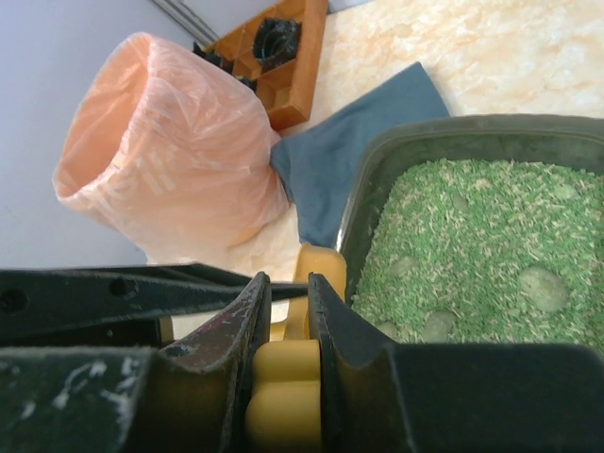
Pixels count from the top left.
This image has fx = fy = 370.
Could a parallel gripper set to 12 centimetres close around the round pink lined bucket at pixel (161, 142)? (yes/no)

no

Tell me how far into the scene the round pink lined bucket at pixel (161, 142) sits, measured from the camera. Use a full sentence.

The round pink lined bucket at pixel (161, 142) lies at roughly 39.6 centimetres from the camera.

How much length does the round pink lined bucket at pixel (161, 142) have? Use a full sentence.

The actual length of the round pink lined bucket at pixel (161, 142) is close to 33.2 centimetres.

